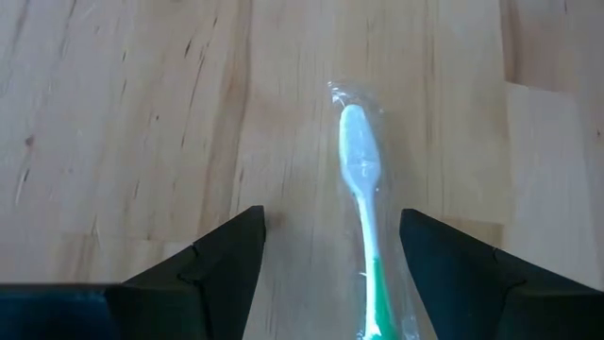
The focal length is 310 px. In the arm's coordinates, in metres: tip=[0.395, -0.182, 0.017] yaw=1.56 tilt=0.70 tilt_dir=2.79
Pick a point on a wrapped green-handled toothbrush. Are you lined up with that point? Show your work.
Wrapped green-handled toothbrush: at (363, 222)
Where the gripper would land, going straight down: (329, 226)
Gap right in the picture ~ 0.011 m
Gap up in the picture ~ 0.001 m
Picture right, in the arm's axes = (cos(yaw), sin(yaw)) = (cos(1.56), sin(1.56)) = (0.011, 1.000)
Picture up, in the arm's axes = (-sin(yaw), cos(yaw)) = (-1.000, 0.011)
Move = gap right * picture right + gap up * picture up = 0.011 * (0.011, 1.000) + 0.001 * (-1.000, 0.011) = (-0.001, 0.011) m
New position = tip + move = (0.395, -0.182) + (-0.001, 0.011) = (0.394, -0.171) m
Distance to move = sqrt((-0.001)**2 + 0.011**2) = 0.011 m
Lined up (within 0.02 m)? 0.011 < 0.02, so yes
